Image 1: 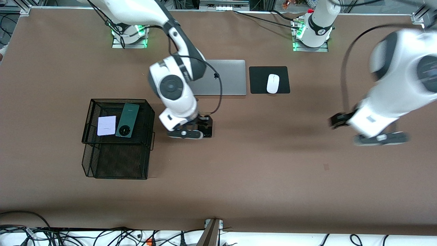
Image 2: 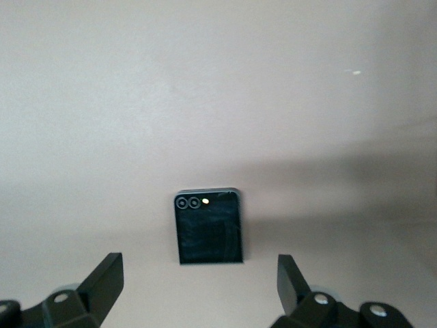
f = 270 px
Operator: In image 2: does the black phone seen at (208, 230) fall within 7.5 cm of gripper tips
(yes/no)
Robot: No.
